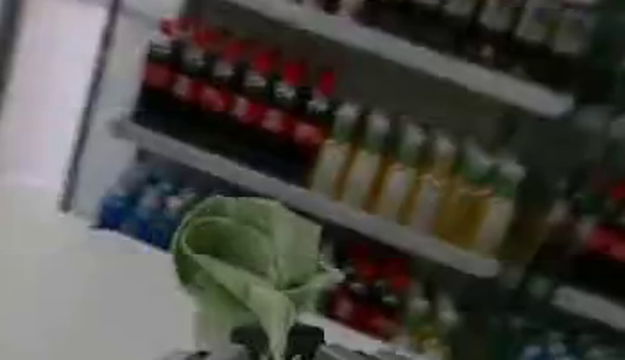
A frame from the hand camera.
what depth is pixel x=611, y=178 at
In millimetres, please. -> ~1154 mm
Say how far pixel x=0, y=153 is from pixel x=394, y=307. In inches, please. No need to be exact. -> ~58 in
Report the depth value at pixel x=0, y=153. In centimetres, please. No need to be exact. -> ~195 cm
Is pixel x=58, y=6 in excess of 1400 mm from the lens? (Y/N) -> Y
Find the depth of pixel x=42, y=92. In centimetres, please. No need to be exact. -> ~190 cm
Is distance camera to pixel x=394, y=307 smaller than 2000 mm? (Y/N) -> Y
